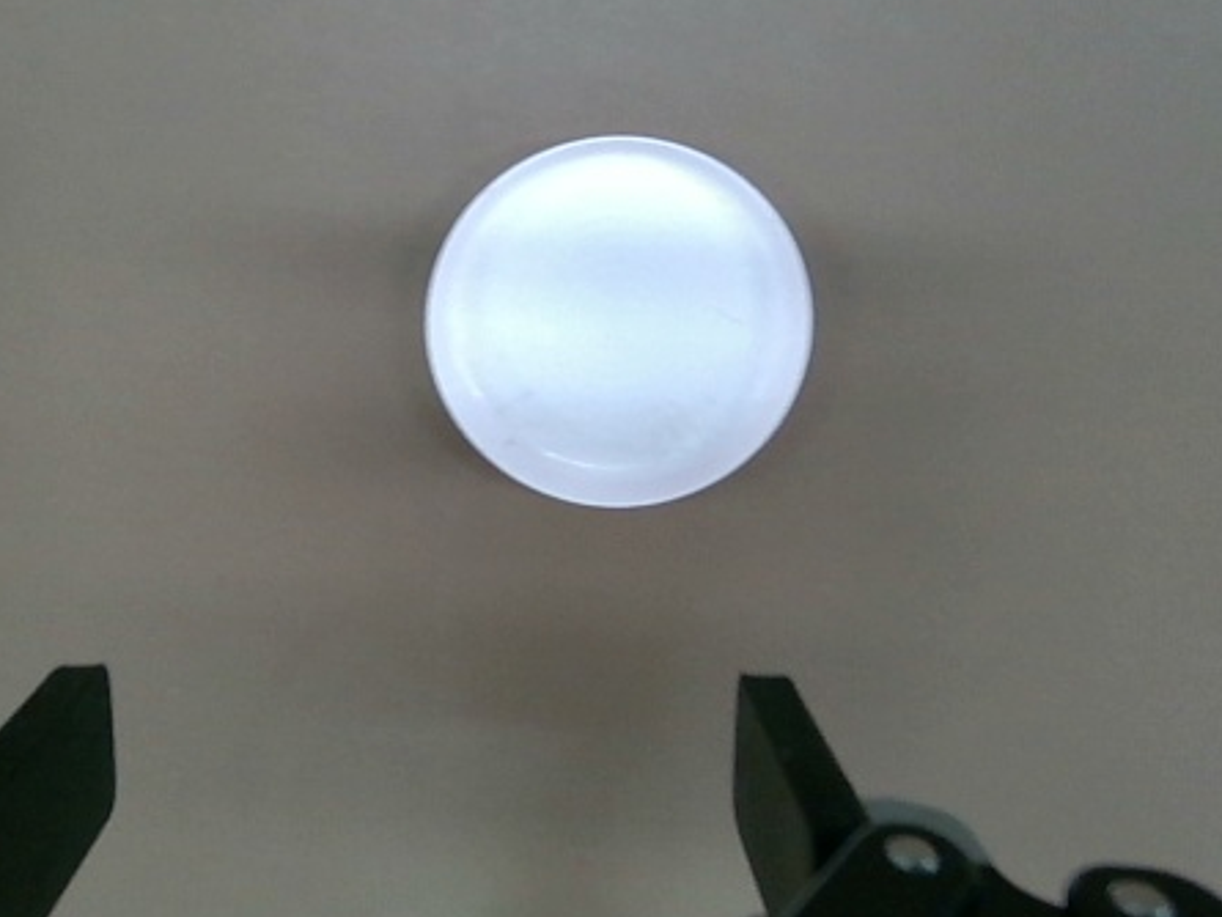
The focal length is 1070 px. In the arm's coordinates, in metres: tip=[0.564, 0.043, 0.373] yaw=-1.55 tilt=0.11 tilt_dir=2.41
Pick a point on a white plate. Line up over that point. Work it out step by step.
White plate: at (621, 306)
Spot straight below the gripper: (528, 290)
Gap right in the picture: about 0.046 m
Gap up in the picture: about -0.008 m
Picture right, in the arm's axes = (cos(yaw), sin(yaw)) = (cos(-1.55), sin(-1.55)) = (0.021, -1.000)
Picture up, in the arm's axes = (-sin(yaw), cos(yaw)) = (1.000, 0.021)
Move = gap right * picture right + gap up * picture up = 0.046 * (0.021, -1.000) + (-0.008) * (1.000, 0.021) = (-0.007, -0.046) m
New position = tip + move = (0.564, 0.043) + (-0.007, -0.046) = (0.557, -0.003) m
Length of the move = sqrt((-0.007)^2 + (-0.046)^2) = 0.047 m
Lined up to begin with (within 0.02 m)? 0.047 >= 0.02, so no
